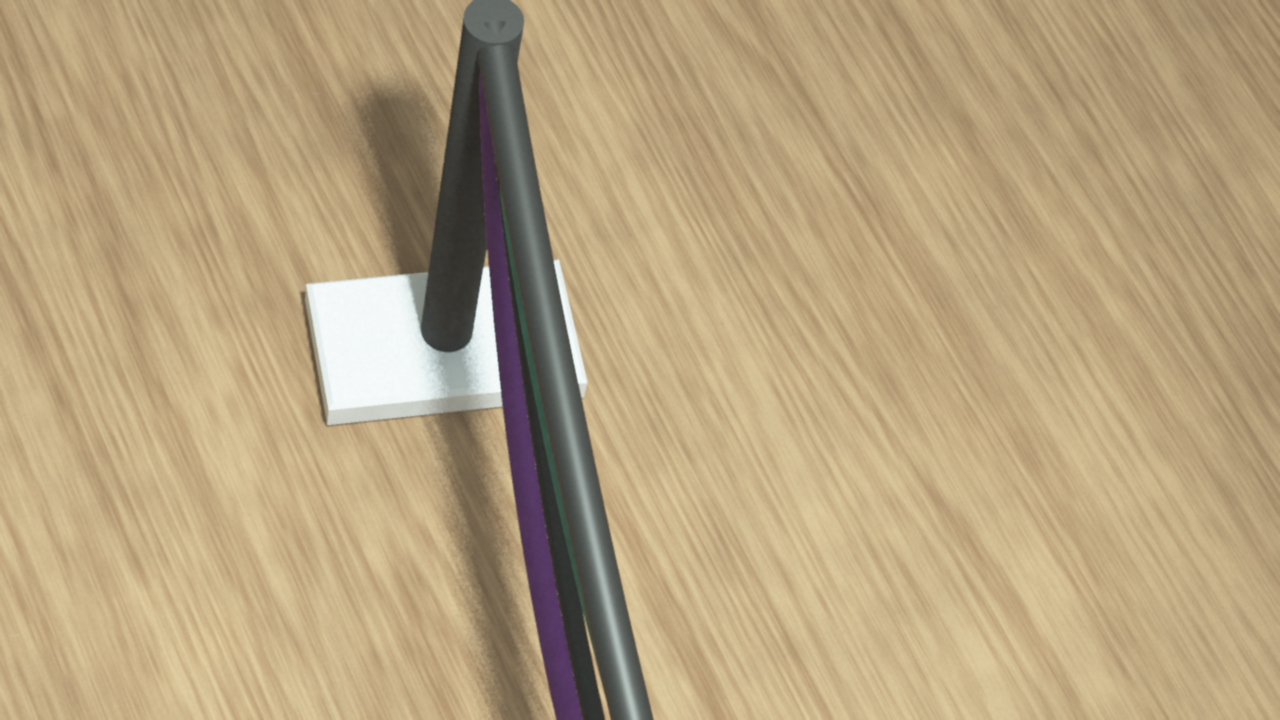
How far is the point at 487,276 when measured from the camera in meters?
1.162

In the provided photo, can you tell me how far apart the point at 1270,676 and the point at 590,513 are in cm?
33.8

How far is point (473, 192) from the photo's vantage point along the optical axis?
1.054m

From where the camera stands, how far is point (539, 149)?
1.217m

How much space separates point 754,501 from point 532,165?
0.219 meters

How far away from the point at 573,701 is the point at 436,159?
0.302 meters

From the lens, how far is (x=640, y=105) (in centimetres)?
123.6

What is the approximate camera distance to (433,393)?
44.52 inches

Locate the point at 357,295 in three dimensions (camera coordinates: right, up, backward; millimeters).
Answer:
(-108, 25, -1149)

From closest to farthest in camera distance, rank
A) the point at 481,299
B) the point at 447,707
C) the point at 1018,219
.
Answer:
the point at 447,707 < the point at 481,299 < the point at 1018,219

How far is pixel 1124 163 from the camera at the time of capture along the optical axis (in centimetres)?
125.4

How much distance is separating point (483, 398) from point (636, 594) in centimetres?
9.6

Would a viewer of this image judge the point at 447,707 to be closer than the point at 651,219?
Yes

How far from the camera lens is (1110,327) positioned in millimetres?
1208

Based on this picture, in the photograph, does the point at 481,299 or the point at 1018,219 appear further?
the point at 1018,219

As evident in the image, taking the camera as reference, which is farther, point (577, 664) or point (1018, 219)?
point (1018, 219)

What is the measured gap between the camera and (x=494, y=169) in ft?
3.303

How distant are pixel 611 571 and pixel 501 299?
14.1 centimetres

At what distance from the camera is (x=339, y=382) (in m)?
1.127

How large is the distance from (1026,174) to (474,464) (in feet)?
0.899

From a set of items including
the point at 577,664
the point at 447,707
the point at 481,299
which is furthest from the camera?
the point at 481,299

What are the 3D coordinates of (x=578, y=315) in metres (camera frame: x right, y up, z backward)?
(-0.024, 0.017, -1.176)

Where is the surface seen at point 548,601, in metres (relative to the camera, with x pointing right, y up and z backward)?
(-0.030, -0.080, -0.999)
